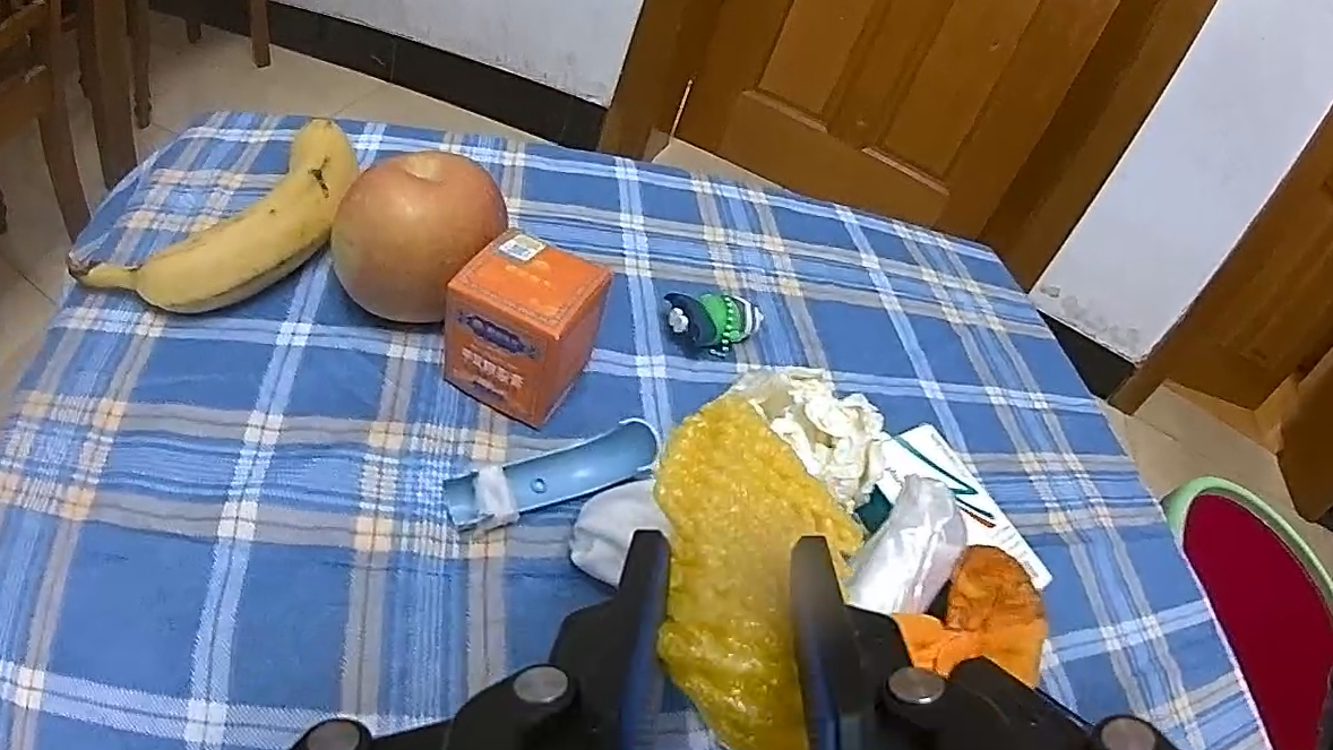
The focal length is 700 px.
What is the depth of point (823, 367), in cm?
33.3
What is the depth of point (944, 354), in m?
0.379
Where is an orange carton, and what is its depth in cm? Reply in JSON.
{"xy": [523, 308], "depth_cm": 21.7}
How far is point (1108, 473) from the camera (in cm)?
35.9
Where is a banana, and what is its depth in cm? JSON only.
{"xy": [247, 251], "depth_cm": 21.3}
